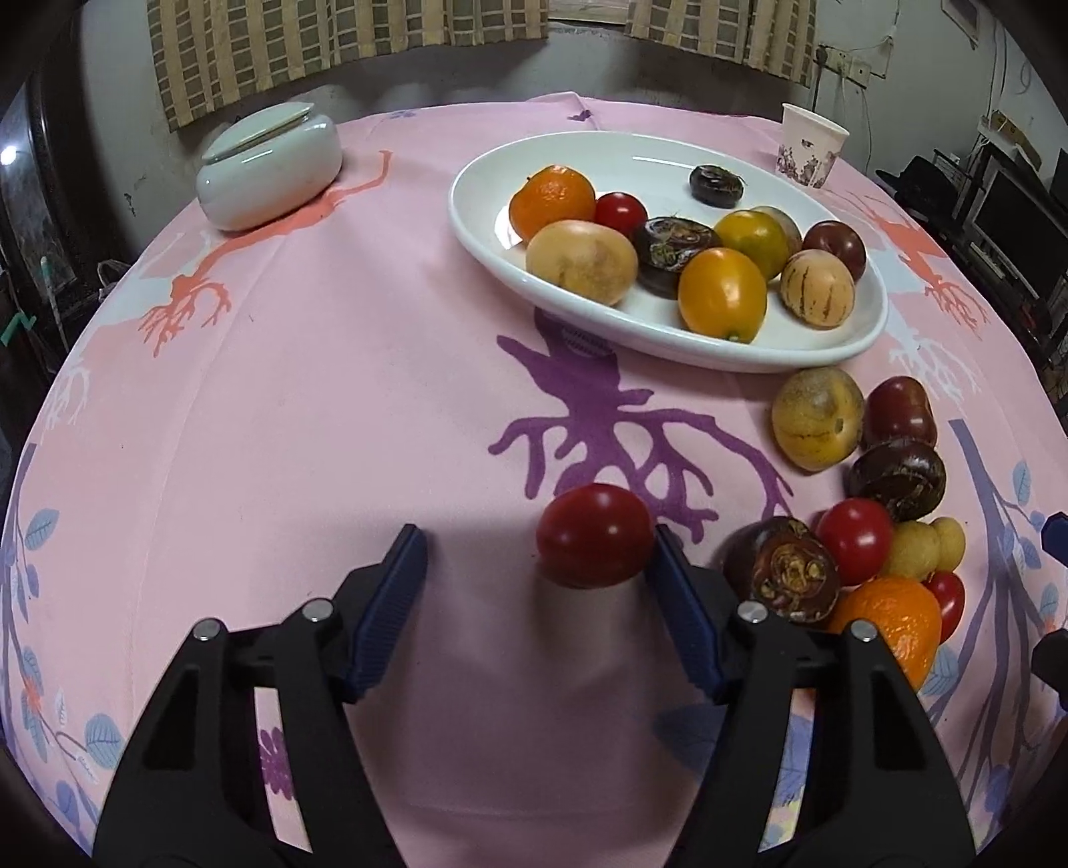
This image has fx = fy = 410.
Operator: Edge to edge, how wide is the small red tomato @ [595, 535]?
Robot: It measures about 3.1 centimetres.
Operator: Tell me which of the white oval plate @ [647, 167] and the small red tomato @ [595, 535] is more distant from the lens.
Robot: The farther one is the white oval plate.
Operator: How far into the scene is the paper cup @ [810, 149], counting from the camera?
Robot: It's about 25.2 centimetres away.
